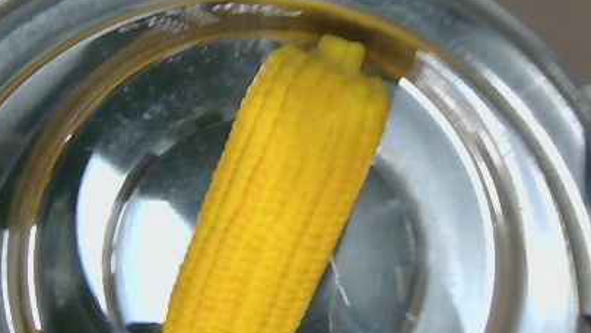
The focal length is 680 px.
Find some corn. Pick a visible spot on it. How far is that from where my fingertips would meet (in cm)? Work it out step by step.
Where the fingertips would meet: at (365, 332), depth ≈ 16.0 cm
Corn: at (307, 129), depth ≈ 21.7 cm
Forward = object depth - fingertip depth = 21.7 - 16.0 = 5.7 cm
Right of the fingertips ≈ -1.4 cm
Down from the fingertips ≈ -4.5 cm
Distance = sqrt(forward^2 + right^2 + down^2) = sqrt(5.7^2 + (-1.4)^2 + (-4.5)^2) = 7.4 cm
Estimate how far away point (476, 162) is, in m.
0.256
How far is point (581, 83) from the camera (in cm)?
31.6
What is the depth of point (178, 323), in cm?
23.4
